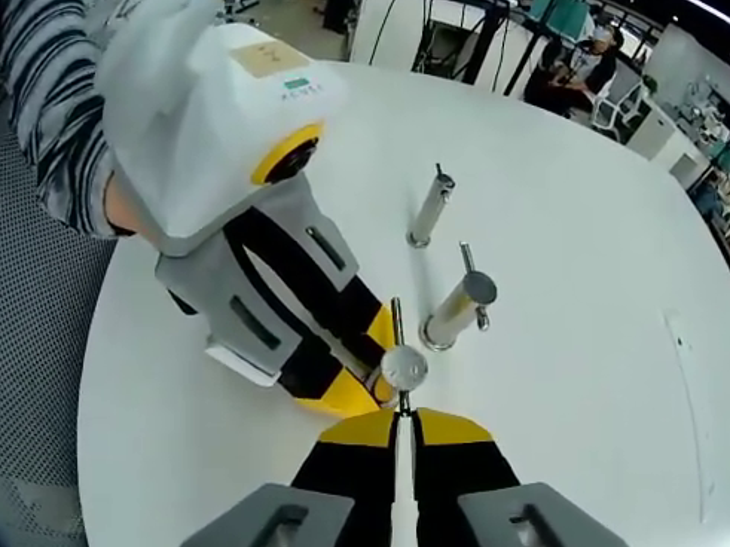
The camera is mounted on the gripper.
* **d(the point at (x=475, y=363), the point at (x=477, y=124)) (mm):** 324
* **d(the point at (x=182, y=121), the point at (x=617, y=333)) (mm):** 340
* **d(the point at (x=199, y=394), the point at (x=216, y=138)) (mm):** 149
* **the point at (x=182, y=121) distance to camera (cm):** 6.5
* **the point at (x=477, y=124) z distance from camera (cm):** 36.9
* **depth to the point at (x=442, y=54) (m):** 1.937
